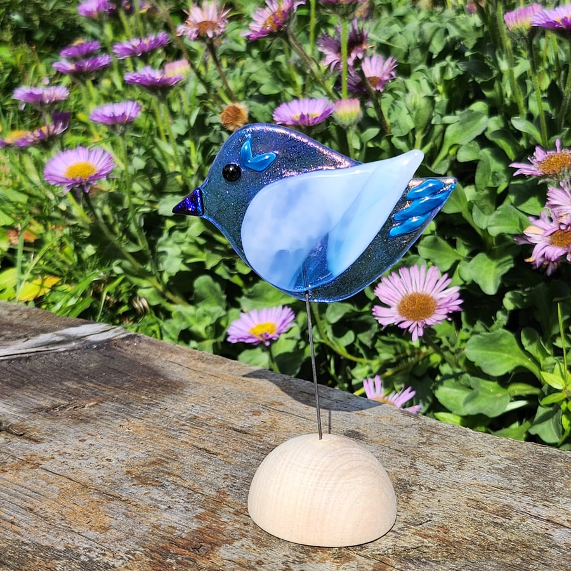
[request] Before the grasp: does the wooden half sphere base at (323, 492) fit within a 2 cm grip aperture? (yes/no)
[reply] No.
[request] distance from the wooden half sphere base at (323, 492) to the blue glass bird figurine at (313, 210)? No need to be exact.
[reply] 11 cm.
